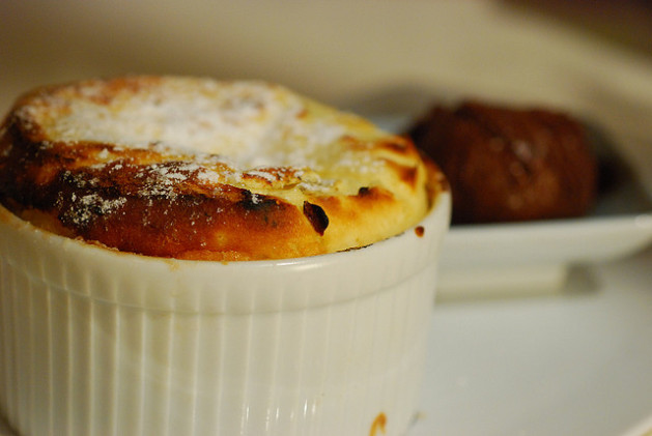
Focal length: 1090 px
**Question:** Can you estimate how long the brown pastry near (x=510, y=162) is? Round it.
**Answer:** about 5 cm

